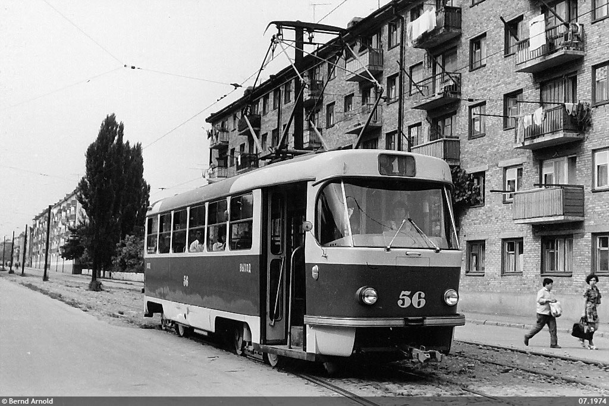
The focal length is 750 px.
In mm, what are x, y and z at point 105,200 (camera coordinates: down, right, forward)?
(-158, -13174, 49812)

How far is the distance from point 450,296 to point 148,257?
1029 cm

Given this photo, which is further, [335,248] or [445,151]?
[445,151]

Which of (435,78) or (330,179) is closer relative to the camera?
(330,179)

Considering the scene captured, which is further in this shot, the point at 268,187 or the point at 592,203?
the point at 592,203

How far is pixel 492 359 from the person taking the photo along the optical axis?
43.5 feet

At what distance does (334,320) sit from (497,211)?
23.2 metres

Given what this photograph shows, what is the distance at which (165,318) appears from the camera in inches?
693

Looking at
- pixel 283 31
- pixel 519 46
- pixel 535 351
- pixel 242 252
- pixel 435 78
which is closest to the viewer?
pixel 242 252

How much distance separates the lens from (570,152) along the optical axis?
90.8 feet

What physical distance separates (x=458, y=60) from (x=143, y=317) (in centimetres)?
1974

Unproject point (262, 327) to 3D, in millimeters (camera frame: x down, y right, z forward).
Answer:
(1887, -637, 11422)

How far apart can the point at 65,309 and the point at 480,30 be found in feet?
68.2

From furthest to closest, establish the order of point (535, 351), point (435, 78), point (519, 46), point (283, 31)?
point (435, 78), point (519, 46), point (283, 31), point (535, 351)

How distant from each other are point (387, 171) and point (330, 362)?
2.74 m

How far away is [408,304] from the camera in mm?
10039

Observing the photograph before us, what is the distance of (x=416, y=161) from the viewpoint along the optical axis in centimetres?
1067

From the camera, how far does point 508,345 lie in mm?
16438

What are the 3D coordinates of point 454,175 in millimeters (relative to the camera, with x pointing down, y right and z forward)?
(-1240, 6779, 34094)

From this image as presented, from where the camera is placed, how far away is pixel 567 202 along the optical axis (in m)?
26.9

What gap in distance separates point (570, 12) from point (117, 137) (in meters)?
33.6

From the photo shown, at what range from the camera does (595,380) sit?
36.1 feet

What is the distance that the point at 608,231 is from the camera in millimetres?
25859
